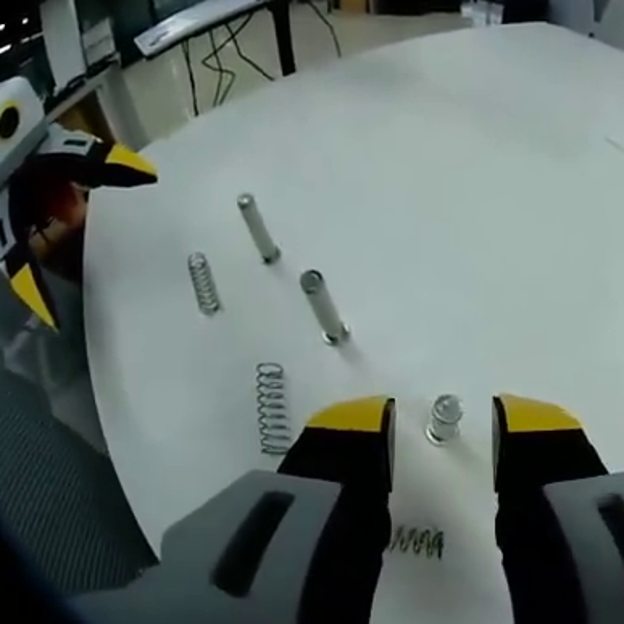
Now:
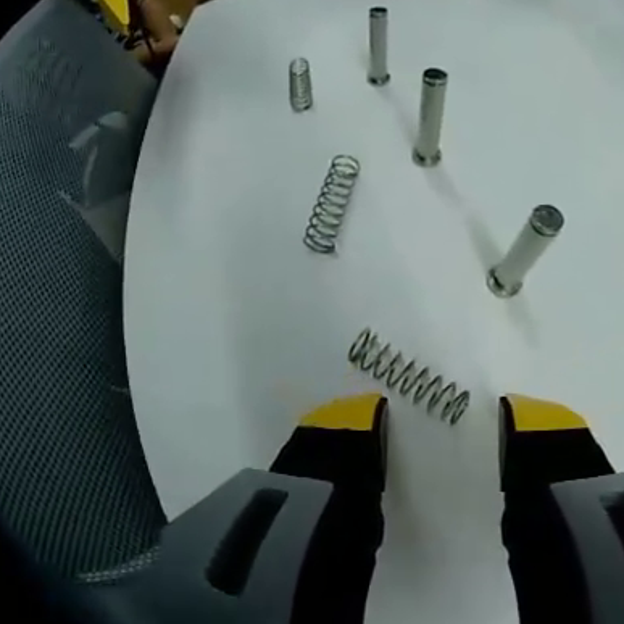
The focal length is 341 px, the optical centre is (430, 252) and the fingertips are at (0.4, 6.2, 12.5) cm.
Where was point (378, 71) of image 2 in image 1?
[267, 251]
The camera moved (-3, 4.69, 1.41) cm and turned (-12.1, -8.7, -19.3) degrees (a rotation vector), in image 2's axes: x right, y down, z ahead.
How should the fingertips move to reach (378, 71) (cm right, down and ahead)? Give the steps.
Match in image 1: (267, 251)
Lens distortion: too large to triangulate
Depth by eye: about 21.7 cm
Right of the camera: about -3.7 cm
Down from the camera: about -12.9 cm
Offset = (right, down, depth) - fingertips = (-3.7, -12.9, 21.7) - (0.4, 6.2, 12.5) = (-4.1, -19.1, 9.2) cm
Between the fingers? no
